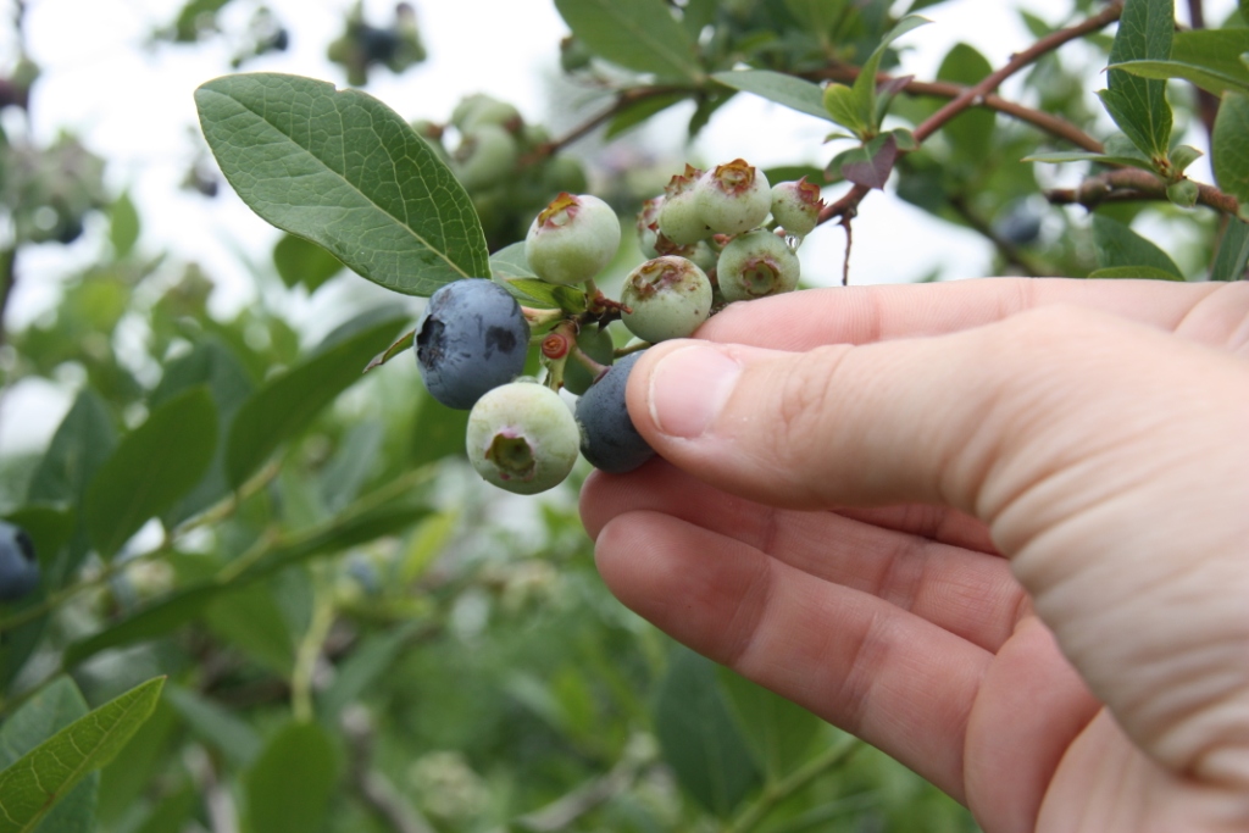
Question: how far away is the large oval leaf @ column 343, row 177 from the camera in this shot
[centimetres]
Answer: 15.9

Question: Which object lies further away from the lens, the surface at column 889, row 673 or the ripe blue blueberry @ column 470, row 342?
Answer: surface at column 889, row 673

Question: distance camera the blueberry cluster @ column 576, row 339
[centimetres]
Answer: 16.1

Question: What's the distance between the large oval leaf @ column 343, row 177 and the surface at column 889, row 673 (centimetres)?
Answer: 11.1

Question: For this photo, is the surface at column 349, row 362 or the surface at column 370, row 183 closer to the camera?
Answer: surface at column 370, row 183

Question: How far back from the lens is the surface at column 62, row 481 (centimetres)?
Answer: 22.0

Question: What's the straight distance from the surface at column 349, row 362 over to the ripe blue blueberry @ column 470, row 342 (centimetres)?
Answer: 7.2

